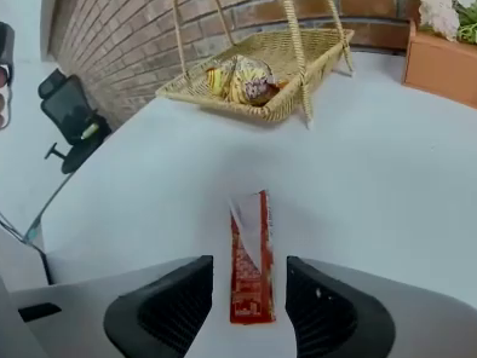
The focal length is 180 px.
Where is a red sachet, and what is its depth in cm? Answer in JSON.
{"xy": [251, 279], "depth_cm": 10.1}
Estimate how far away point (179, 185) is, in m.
0.190
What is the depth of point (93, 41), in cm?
73.7
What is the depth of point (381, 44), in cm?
26.6
